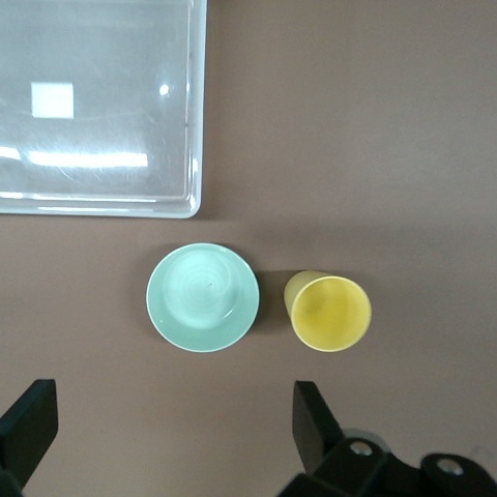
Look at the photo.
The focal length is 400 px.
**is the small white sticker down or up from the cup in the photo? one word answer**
Up.

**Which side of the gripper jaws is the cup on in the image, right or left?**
Right.

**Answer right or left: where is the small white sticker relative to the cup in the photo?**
Left.

